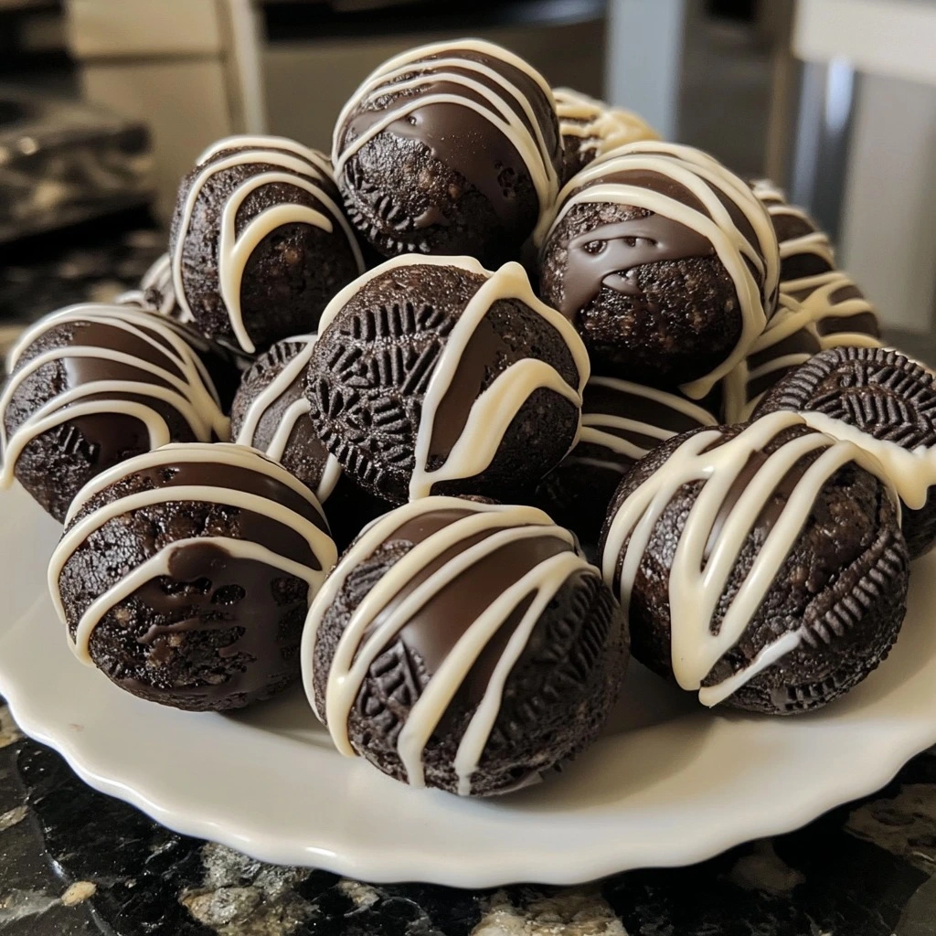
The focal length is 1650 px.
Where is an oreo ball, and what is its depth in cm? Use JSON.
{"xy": [465, 646], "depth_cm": 20.0}
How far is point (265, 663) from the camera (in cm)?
22.2
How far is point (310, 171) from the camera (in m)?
0.26
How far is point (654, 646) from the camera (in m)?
0.22
